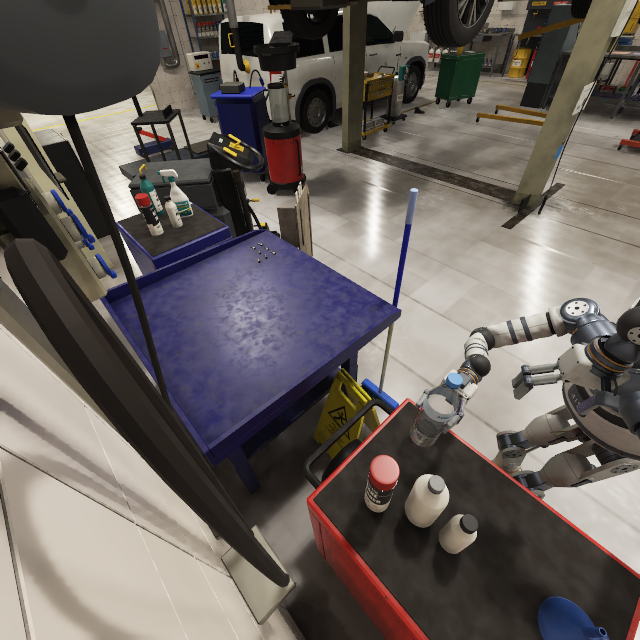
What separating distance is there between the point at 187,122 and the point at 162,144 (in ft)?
6.120

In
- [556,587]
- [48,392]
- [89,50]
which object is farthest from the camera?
[556,587]

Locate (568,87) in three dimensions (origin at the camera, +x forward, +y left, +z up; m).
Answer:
(2.883, -2.221, 2.078)

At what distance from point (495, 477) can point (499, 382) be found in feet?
4.398

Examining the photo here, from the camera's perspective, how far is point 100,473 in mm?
339

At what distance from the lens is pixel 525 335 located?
1087 millimetres

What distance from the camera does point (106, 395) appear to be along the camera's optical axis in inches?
5.01

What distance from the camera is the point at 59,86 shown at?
0.423 metres

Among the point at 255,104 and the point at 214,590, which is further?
the point at 255,104

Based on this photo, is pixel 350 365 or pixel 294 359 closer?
pixel 294 359

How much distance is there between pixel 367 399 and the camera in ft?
4.473

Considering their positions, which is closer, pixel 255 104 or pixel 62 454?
pixel 62 454

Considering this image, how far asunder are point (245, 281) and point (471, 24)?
2.549 m

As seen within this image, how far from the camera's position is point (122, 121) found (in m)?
7.068

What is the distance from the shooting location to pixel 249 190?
13.990 ft

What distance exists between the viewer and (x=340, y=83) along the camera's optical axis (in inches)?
222.12

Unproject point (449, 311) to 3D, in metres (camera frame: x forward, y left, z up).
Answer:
(2.525, -1.014, 0.067)

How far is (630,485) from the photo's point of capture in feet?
5.286

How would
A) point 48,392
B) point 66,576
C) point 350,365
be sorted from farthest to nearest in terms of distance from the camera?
point 350,365 > point 48,392 > point 66,576

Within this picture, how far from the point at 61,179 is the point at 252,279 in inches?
33.24

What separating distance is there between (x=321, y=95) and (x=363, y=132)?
1.001m

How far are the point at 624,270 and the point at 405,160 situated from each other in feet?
10.132

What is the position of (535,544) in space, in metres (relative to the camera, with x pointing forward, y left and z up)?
(0.782, -0.522, -0.544)
